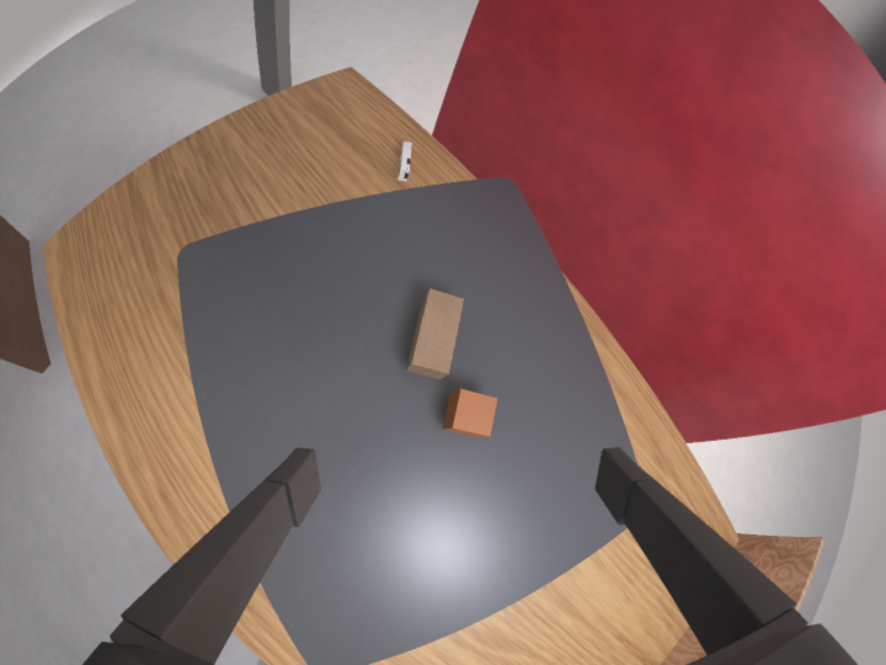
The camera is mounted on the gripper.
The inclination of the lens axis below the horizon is 68°.
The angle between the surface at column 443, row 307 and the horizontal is 0°.
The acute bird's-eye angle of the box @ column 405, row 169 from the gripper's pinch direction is 90°.
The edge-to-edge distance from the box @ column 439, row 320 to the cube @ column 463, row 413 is 0.018 meters.
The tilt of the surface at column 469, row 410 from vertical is 90°.
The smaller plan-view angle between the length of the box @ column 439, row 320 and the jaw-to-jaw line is 79°.
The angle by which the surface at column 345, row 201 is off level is 1°.
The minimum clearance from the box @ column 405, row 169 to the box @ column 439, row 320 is 0.165 meters.
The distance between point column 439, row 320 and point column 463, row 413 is 0.090 meters.
